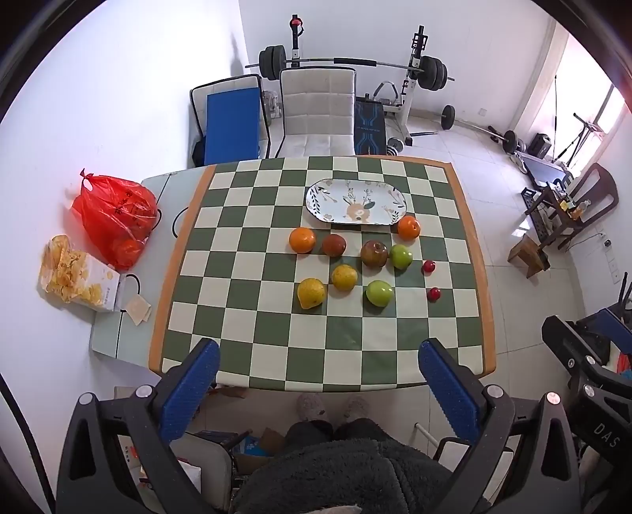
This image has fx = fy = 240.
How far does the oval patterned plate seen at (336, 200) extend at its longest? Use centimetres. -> 27.8 centimetres
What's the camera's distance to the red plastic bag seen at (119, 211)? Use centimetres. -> 49.3 centimetres
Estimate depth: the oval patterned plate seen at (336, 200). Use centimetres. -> 65.0 centimetres
